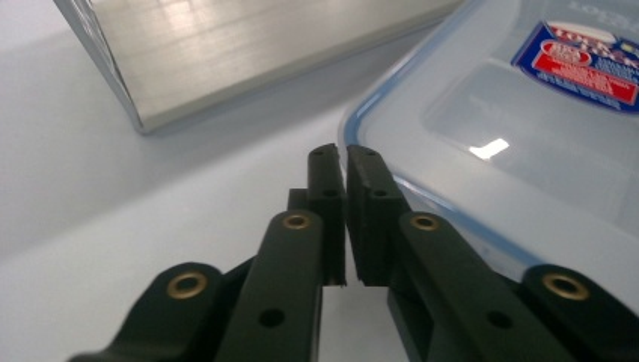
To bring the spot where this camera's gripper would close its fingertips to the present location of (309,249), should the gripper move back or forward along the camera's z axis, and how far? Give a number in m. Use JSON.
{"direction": "back", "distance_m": 0.044}

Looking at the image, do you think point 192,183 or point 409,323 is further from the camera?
point 192,183

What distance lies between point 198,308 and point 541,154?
0.21 metres

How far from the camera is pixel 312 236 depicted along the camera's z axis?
0.07 meters

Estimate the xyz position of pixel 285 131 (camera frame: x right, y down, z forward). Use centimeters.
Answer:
(-2.0, -3.0, 20.3)

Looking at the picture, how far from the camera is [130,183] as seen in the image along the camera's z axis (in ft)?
0.59

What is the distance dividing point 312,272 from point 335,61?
0.21m

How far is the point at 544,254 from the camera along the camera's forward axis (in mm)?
148

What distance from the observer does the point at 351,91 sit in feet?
0.74

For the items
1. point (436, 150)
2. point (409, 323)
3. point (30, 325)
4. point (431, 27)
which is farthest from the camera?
point (431, 27)

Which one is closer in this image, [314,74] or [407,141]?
[407,141]

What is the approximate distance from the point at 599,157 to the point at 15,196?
12.91 inches

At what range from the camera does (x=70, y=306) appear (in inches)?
5.58

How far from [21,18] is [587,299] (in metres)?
0.39

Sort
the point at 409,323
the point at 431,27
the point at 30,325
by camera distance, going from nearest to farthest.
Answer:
the point at 409,323, the point at 30,325, the point at 431,27

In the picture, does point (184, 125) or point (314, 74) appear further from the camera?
point (314, 74)

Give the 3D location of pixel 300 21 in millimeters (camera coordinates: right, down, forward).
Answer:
(-13, -121, 249)

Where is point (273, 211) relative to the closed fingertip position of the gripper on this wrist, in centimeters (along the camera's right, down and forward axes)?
(-3.4, 1.0, 5.9)

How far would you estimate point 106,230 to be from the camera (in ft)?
0.54

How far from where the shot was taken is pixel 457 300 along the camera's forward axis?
2.14 inches

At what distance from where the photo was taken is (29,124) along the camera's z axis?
0.20 metres

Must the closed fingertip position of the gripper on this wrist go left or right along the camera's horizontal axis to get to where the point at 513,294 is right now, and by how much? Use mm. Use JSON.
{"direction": "right", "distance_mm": 23}

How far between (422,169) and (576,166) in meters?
0.09

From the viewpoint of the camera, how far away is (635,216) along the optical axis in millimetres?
168

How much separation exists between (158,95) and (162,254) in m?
0.10

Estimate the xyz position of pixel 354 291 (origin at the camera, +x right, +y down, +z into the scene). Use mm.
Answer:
(17, 51, 148)

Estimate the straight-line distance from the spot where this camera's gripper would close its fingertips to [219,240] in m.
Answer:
0.08
